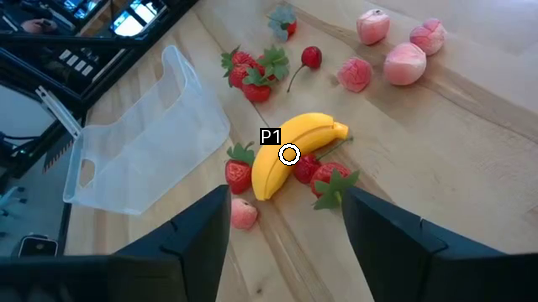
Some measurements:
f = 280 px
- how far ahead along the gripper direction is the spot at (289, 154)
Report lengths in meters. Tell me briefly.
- 0.118 m in the pointing direction.
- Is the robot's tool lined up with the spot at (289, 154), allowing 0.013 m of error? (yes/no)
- no
